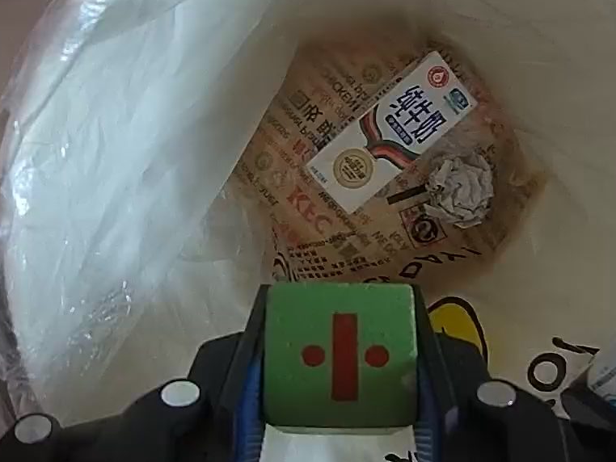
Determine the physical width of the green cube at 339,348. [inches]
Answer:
1.2 in
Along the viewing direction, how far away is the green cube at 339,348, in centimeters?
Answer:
9.1 cm
